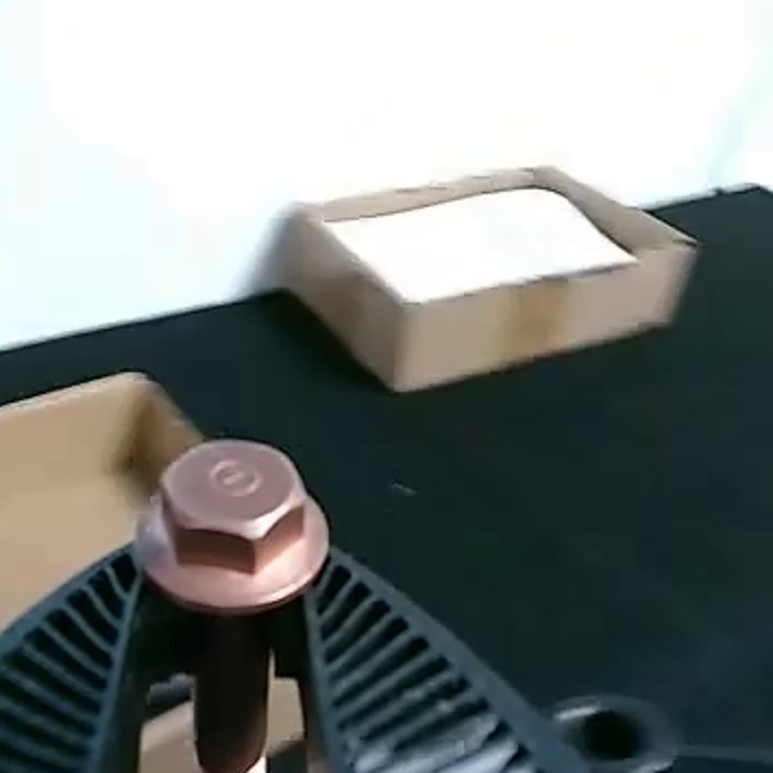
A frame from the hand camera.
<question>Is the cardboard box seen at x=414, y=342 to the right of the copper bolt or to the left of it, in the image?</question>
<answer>Right.</answer>
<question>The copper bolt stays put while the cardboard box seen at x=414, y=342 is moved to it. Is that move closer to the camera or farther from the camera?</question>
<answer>Closer.</answer>
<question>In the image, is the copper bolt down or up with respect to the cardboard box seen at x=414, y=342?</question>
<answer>Down.</answer>
